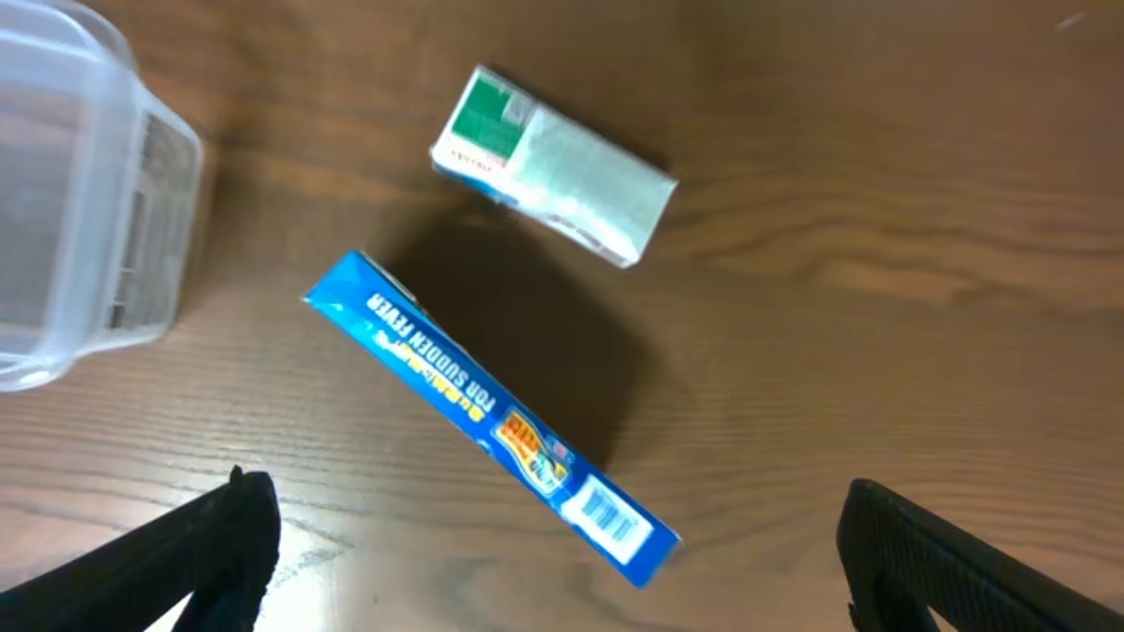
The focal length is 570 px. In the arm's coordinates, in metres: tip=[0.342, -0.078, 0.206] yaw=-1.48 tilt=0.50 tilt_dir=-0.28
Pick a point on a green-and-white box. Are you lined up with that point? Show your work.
Green-and-white box: pixel (513, 148)
Going straight down, the gripper lands at: (497, 424)
Gap right in the picture ≈ 0.013 m
Gap up in the picture ≈ 0.125 m
Picture right, in the arm's axes = (cos(yaw), sin(yaw)) = (cos(-1.48), sin(-1.48)) = (0.091, -0.996)
Picture up, in the arm's axes = (-sin(yaw), cos(yaw)) = (0.996, 0.091)
Move = gap right * picture right + gap up * picture up = 0.013 * (0.091, -0.996) + 0.125 * (0.996, 0.091) = (0.126, -0.002) m
Target = tip + move = (0.342, -0.078) + (0.126, -0.002) = (0.468, -0.080) m
Distance to move = sqrt(0.126^2 + (-0.002)^2) = 0.126 m
Lined up (within 0.02 m)? 0.126 >= 0.02, so no
